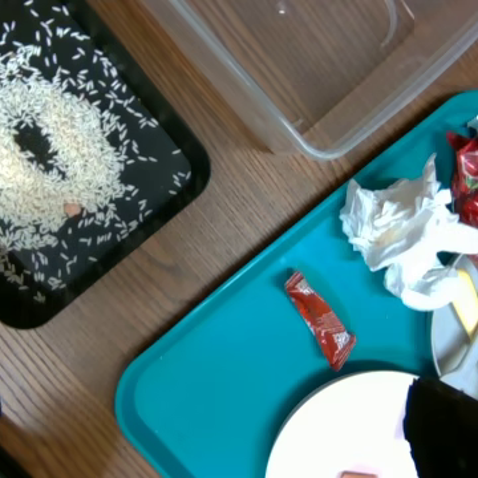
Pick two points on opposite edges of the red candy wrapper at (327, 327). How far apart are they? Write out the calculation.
Actual size ≈ 8.4 cm
Endpoints: (295, 272), (346, 358)
Size in pixels = √((346 − 295)² + (358 − 272)²) = 100 px
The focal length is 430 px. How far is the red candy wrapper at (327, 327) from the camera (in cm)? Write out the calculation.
Depth = focal length × actual size / size in pixels = 430 × 8.4 / 100 = 36.1 cm
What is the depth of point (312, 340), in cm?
36.2
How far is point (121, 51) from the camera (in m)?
0.320
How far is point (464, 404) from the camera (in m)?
0.078
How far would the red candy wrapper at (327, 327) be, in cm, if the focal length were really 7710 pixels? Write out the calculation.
Depth = focal length × actual size / size in pixels = 7710 × 8.4 / 100 = 647.6 cm
